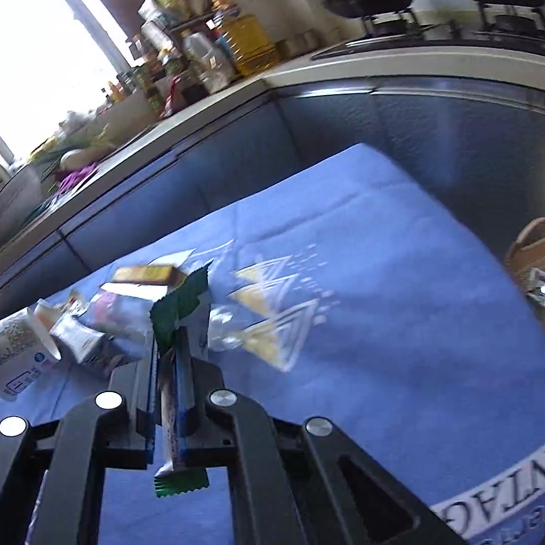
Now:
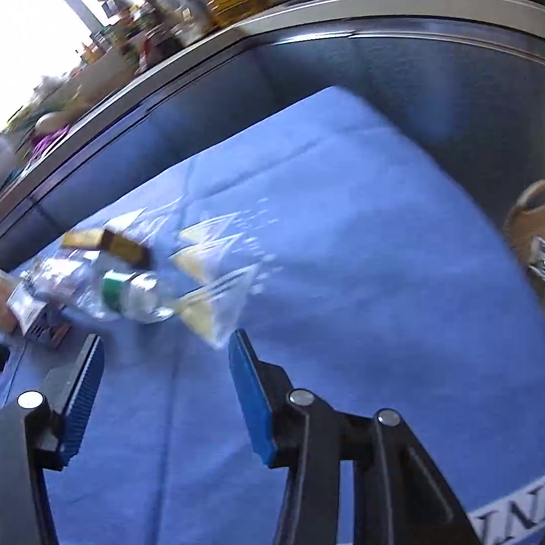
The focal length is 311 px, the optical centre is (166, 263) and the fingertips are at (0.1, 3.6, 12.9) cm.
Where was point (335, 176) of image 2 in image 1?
[376, 225]
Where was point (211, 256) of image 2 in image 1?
[272, 294]
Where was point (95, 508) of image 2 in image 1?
[170, 524]
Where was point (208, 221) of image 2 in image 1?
[263, 263]
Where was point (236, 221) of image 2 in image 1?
[290, 263]
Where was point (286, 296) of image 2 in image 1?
[346, 326]
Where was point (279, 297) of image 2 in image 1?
[340, 327]
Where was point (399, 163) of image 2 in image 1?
[426, 215]
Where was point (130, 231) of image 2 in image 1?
[185, 269]
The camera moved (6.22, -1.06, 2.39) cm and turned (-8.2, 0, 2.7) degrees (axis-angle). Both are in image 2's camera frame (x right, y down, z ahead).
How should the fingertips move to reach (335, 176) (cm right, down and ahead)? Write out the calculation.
Match in image 1: (376, 225)
Lens distortion: too large to triangulate
Estimated depth ≈ 21.3 cm
Right of the camera ≈ 13.4 cm
Down from the camera ≈ -6.9 cm
Offset = (right, down, depth) − fingertips = (13.4, -6.9, 21.3) − (0.1, 3.6, 12.9) = (13.3, -10.5, 8.4) cm
Between the fingers? no
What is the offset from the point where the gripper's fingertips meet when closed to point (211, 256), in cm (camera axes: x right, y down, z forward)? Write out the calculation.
Match in image 1: (272, 294)
Lens distortion: too large to triangulate
Estimated depth ≈ 25.1 cm
Right of the camera = (x − centre x) × depth ÷ focal length = (211 − 166) × 25.1 ÷ 311 = 3.6 cm
Down from the camera = (y − centre y) × depth ÷ focal length = (256 − 263) × 25.1 ÷ 311 = -0.6 cm
Offset = (right, down, depth) − fingertips = (3.6, -0.6, 25.1) − (0.1, 3.6, 12.9) = (3.5, -4.2, 12.2) cm
Between the fingers? no
